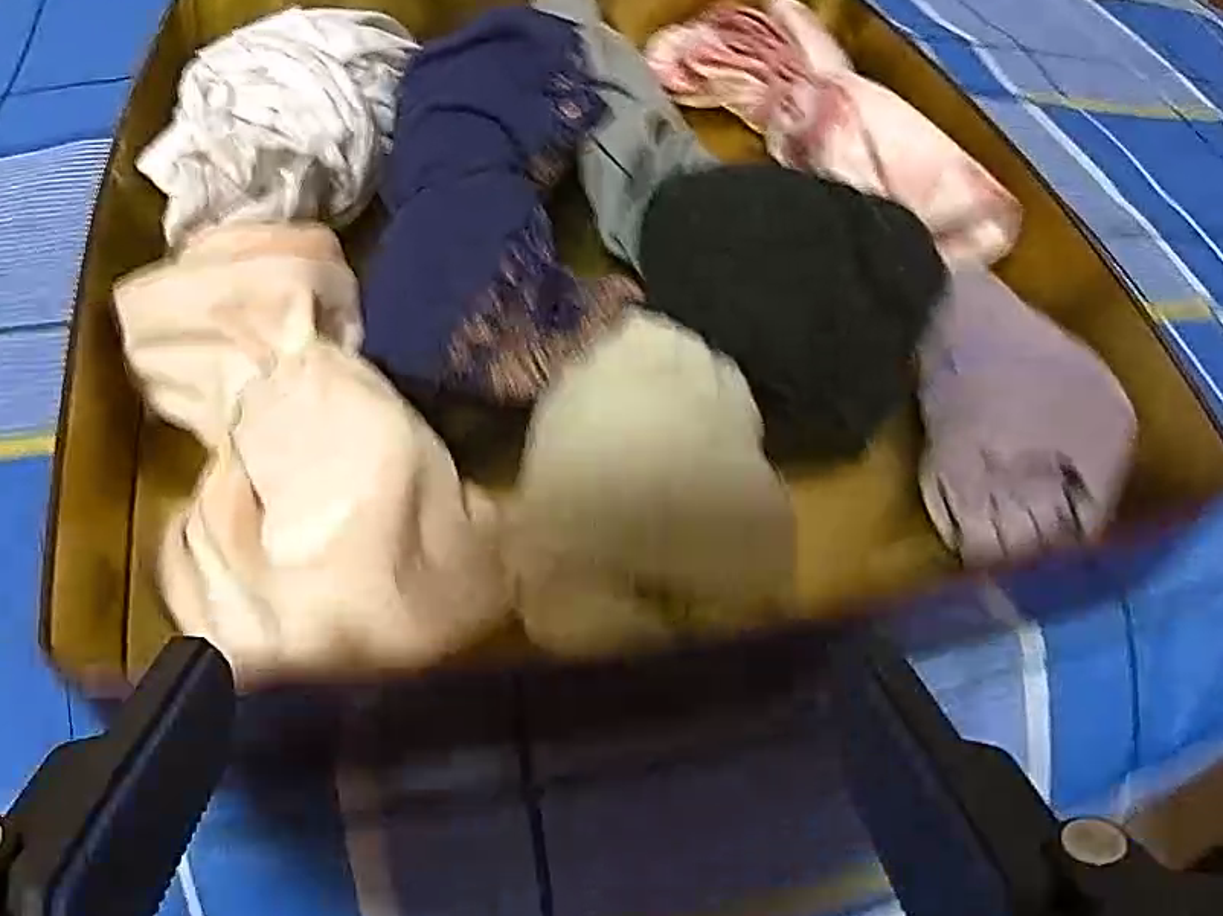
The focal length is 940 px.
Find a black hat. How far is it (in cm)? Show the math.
Position in the image: (795, 273)
Edges: (704, 168), (908, 412)
Size in the image = √((908 − 704)² + (412 − 168)²) = 318 px
Physical size ≈ 8.7 cm
Distance from the camera = focal length × physical size ÷ size in the image = 940 × 8.7 ÷ 318 = 25.7 cm
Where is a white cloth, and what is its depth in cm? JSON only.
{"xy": [276, 121], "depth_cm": 25.2}
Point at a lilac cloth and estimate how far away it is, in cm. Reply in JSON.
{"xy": [1023, 425], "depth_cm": 21.8}
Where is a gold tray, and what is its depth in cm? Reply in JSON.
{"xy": [93, 395], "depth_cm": 19.9}
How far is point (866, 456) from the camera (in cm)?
24.7
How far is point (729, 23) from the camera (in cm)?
34.9
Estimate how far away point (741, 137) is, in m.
0.341
